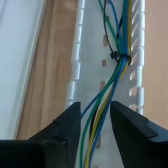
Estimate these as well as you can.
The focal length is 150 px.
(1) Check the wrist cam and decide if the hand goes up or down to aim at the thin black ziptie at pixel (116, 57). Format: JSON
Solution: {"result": "up"}
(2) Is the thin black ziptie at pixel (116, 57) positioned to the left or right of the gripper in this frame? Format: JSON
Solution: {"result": "right"}
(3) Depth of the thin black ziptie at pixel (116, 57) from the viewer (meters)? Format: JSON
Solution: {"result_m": 0.153}
